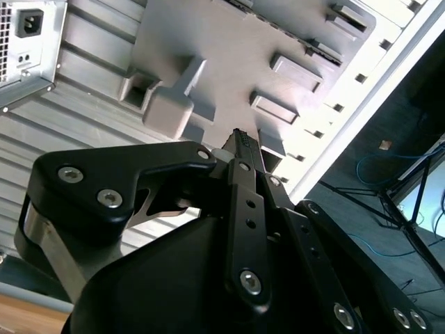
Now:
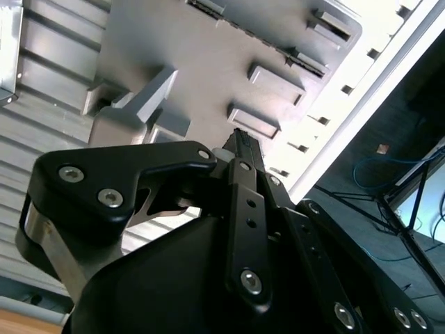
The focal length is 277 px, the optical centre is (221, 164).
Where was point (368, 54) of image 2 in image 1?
[381, 45]
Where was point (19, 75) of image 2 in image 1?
[58, 65]
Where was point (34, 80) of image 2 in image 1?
[71, 70]
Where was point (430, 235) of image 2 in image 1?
[432, 230]
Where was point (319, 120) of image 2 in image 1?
[334, 107]
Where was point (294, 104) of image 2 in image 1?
[312, 92]
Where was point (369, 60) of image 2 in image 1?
[381, 51]
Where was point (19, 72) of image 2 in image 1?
[58, 62]
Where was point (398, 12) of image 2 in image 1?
[408, 7]
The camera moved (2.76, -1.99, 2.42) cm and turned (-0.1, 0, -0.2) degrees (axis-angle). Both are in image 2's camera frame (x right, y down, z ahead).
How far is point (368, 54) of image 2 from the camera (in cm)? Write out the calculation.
Same point in image 1: (381, 45)
Lens distortion: small
Corrected for the turn = (381, 45) rotated by (0.1, 0, 0.2) degrees = (382, 45)
Shift in x = 382 - 368 = 14 px
Pixels from centre = 382 - 221 = 161 px
Depth = (focal length × move right - pixels from centre × move ahead) / shift = (277 × 2.76 - 161 × 2.42) / 14 = (764.52 - 389.62) / 14 = 374.9 / 14 = 26.8 cm
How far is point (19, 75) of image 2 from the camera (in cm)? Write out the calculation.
Same point in image 1: (58, 65)
Lens distortion: small
Corrected for the turn = (58, 65) rotated by (0.1, 0, 0.2) degrees = (58, 64)
Shift in x = 58 - 19 = 39 px
Pixels from centre = 58 - 221 = -163 px
Depth = (focal length × move right - pixels from centre × move ahead) / shift = (277 × 2.76 - (-163) × 2.42) / 39 = (764.52 - (-394.46)) / 39 = 1158.98 / 39 = 29.7 cm
